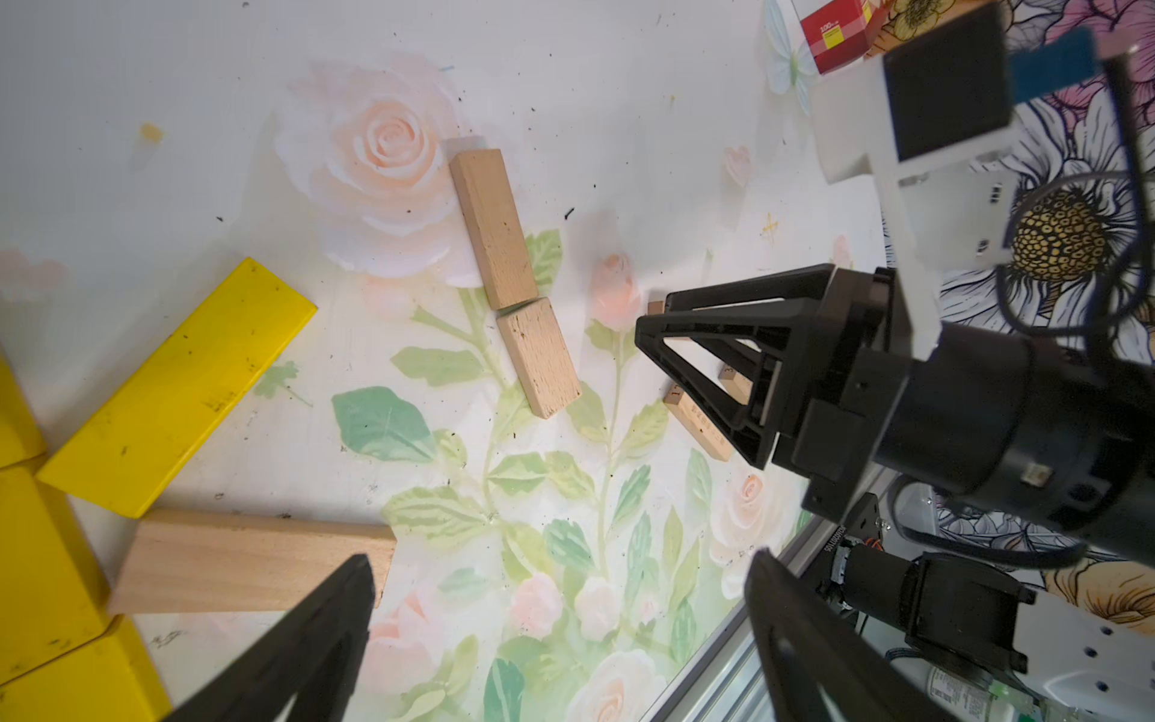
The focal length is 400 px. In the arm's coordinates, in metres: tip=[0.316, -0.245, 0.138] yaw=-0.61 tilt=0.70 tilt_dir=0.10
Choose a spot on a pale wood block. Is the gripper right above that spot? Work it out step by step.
Pale wood block: pixel (206, 562)
Where the gripper would land: (426, 447)
Offset right in the image: about -0.083 m
Offset up in the image: about -0.025 m
Image right, in the arm's axes = (cos(yaw), sin(yaw)) = (cos(-0.61), sin(-0.61)) = (0.820, -0.573)
Image up, in the arm's axes = (-sin(yaw), cos(yaw)) = (0.573, 0.820)
Move = offset right * image right + offset up * image up = -0.083 * (0.820, -0.573) + (-0.025) * (0.573, 0.820) = (-0.082, 0.027) m
Goal = tip + move = (0.316, -0.245) + (-0.082, 0.027) = (0.234, -0.218) m
Length of the move = sqrt((-0.082)^2 + 0.027^2) = 0.086 m
Lined up (within 0.02 m)? 0.086 >= 0.02, so no
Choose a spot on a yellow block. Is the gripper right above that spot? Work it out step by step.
Yellow block: pixel (146, 432)
Where the gripper would land: (426, 447)
Offset right in the image: about -0.098 m
Offset up in the image: about 0.022 m
Image right, in the arm's axes = (cos(yaw), sin(yaw)) = (cos(-0.61), sin(-0.61)) = (0.820, -0.573)
Image up, in the arm's axes = (-sin(yaw), cos(yaw)) = (0.573, 0.820)
Move = offset right * image right + offset up * image up = -0.098 * (0.820, -0.573) + 0.022 * (0.573, 0.820) = (-0.068, 0.074) m
Goal = tip + move = (0.316, -0.245) + (-0.068, 0.074) = (0.248, -0.171) m
Length of the move = sqrt((-0.068)^2 + 0.074^2) = 0.100 m
Lined up (within 0.02 m)? 0.100 >= 0.02, so no
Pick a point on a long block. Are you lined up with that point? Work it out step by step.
Long block: pixel (475, 166)
Where the gripper would land: (426, 447)
Offset right in the image: about 0.023 m
Offset up in the image: about 0.132 m
Image right, in the arm's axes = (cos(yaw), sin(yaw)) = (cos(-0.61), sin(-0.61)) = (0.820, -0.573)
Image up, in the arm's axes = (-sin(yaw), cos(yaw)) = (0.573, 0.820)
Move = offset right * image right + offset up * image up = 0.023 * (0.820, -0.573) + 0.132 * (0.573, 0.820) = (0.094, 0.095) m
Goal = tip + move = (0.316, -0.245) + (0.094, 0.095) = (0.410, -0.150) m
Length of the move = sqrt(0.094^2 + 0.095^2) = 0.134 m
Lined up (within 0.02 m)? 0.134 >= 0.02, so no
